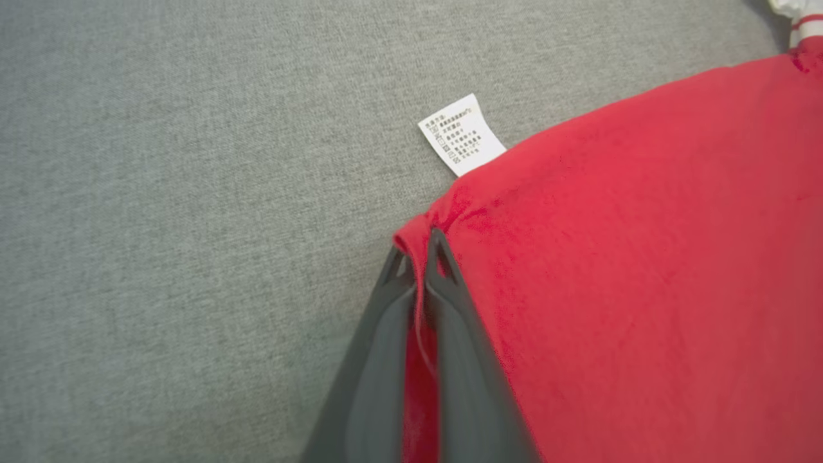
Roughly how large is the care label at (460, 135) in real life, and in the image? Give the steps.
Actual span ≈ 2.9 cm
Edges: (444, 107), (479, 166)
Span in pixels = sqrt((479 - 444)^2 + (166 - 107)^2) = 69 px
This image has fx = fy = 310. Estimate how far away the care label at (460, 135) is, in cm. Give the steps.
Distance from the camera = focal length * actual span / span in pixels = 310 * 2.9 / 69 = 13.0 cm
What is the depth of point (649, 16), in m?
0.161
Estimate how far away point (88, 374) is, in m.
0.095
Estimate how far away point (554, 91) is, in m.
0.139
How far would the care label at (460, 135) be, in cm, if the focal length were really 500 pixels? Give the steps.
Distance from the camera = focal length * actual span / span in pixels = 500 * 2.9 / 69 = 21.0 cm
